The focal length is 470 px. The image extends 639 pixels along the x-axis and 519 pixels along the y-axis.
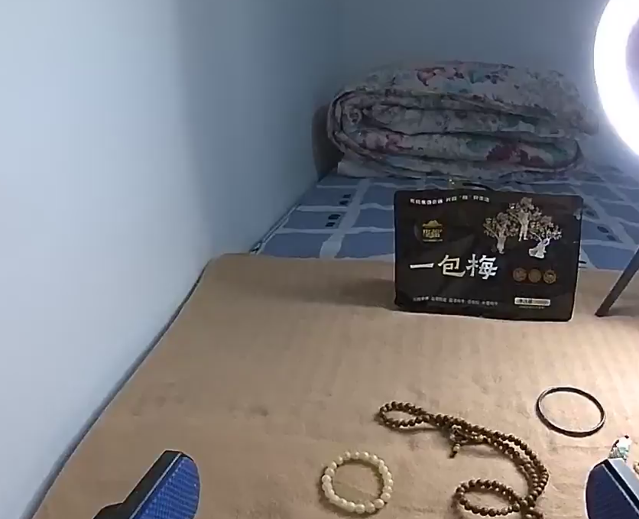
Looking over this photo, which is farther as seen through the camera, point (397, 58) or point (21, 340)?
point (397, 58)

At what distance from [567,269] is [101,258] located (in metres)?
0.557

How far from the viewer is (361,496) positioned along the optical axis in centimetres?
33.6

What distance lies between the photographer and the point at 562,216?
1.729ft

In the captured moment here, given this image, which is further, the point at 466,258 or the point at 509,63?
the point at 509,63

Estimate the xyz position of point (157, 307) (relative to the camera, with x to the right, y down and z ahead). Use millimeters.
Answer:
(-217, 58, 603)

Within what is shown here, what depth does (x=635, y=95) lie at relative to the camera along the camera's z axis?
0.431m

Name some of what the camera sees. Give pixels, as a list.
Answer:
- long wooden bead strand [486, 485]

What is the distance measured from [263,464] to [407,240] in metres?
0.327

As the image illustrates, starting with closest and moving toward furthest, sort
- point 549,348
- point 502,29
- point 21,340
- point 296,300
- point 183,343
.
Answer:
point 21,340
point 549,348
point 183,343
point 296,300
point 502,29

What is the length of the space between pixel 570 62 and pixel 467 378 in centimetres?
144.8

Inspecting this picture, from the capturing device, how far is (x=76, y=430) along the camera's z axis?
0.431 meters

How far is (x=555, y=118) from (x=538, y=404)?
0.978 meters

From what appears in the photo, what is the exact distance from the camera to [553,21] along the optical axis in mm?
1357

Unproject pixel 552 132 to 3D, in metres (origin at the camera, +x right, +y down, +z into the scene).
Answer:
(0.616, -0.366, 1.144)

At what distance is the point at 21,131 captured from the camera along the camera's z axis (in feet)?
1.192

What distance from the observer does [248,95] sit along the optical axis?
2.776 ft

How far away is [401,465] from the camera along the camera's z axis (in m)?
0.364
